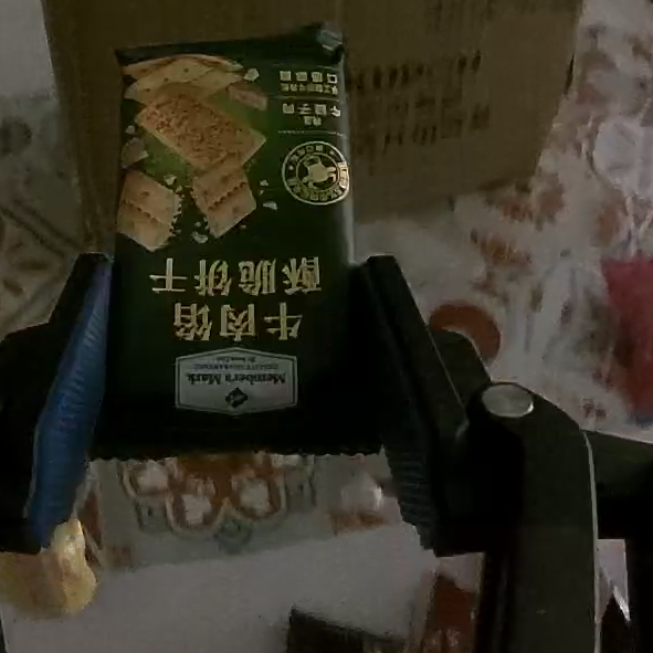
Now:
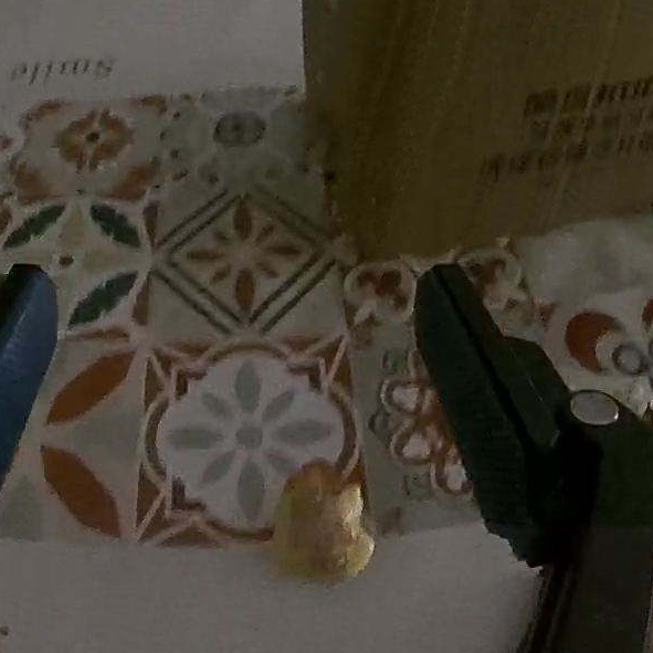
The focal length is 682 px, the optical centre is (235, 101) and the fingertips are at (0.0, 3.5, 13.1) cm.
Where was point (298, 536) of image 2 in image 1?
[18, 569]
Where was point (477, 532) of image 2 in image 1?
[219, 568]
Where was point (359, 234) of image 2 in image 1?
[96, 247]
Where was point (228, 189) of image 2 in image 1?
out of view
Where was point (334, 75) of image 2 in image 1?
[59, 79]
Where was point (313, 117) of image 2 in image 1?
[68, 122]
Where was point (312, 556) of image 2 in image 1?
[32, 591]
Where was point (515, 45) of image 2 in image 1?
[216, 36]
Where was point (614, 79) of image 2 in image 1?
[361, 66]
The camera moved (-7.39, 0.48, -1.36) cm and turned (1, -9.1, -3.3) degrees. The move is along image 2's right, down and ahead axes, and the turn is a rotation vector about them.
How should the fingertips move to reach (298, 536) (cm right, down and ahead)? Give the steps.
Match in image 1: (18, 569)
Lens distortion: too large to triangulate
Depth by eye ≈ 19.7 cm
Right of the camera ≈ 2.2 cm
Down from the camera ≈ 14.8 cm
From the fingertips = (right, down, depth) − fingertips = (2.2, 14.8, 19.7) − (0.0, 3.5, 13.1) = (2.2, 11.3, 6.6) cm
Between the fingers? no
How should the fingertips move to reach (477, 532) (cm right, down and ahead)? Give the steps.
Match in image 1: (219, 568)
Lens distortion: too large to triangulate
Depth by eye ≈ 20.2 cm
Right of the camera ≈ 8.9 cm
Down from the camera ≈ 15.8 cm
From the fingertips = (right, down, depth) − fingertips = (8.9, 15.8, 20.2) − (0.0, 3.5, 13.1) = (8.9, 12.3, 7.1) cm
Between the fingers? no
